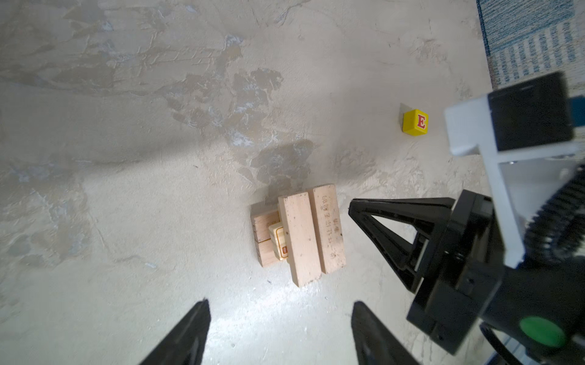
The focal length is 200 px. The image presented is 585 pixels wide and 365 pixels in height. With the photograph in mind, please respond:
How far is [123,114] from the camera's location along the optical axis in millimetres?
184

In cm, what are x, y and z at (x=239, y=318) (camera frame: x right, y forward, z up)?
(-4.3, 21.4, -13.9)

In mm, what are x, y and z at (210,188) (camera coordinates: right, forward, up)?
(-71, 209, -12)

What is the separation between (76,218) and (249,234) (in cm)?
14.7

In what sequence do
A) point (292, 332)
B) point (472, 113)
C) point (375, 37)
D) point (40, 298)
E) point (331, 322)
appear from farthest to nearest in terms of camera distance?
1. point (375, 37)
2. point (331, 322)
3. point (292, 332)
4. point (40, 298)
5. point (472, 113)

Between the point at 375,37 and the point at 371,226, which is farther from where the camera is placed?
the point at 375,37

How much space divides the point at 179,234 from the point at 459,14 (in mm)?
585

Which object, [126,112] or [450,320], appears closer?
[450,320]

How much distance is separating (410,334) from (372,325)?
32.4 centimetres

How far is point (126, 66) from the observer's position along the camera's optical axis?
0.612 ft

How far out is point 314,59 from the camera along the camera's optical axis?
0.262 m

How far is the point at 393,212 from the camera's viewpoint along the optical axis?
6.56 inches

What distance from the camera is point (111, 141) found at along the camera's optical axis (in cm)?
18.0

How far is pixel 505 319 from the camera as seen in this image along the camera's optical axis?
0.119 meters

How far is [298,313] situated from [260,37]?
0.994 feet

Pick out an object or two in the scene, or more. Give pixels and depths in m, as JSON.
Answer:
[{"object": "yellow cube", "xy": [415, 122], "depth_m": 0.300}]

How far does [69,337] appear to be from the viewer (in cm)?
16.5

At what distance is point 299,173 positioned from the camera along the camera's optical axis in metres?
0.247
